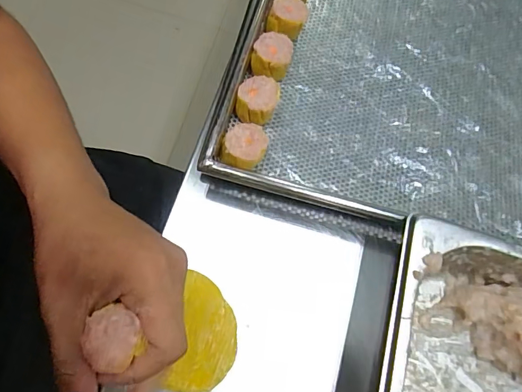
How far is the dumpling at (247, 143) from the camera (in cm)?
35.5
